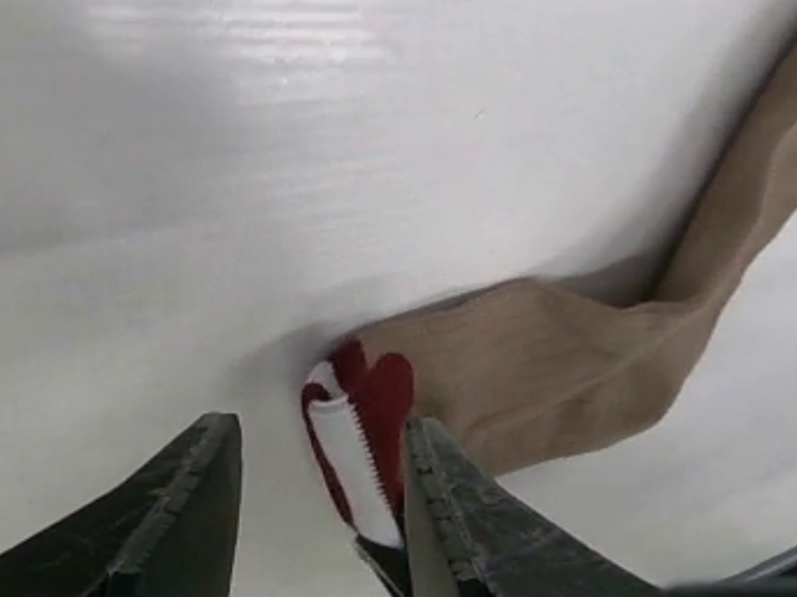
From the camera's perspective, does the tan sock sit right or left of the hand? right
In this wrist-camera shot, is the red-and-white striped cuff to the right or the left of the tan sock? left
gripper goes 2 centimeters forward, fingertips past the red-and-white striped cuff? No.
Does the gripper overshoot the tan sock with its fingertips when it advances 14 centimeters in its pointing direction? Yes.
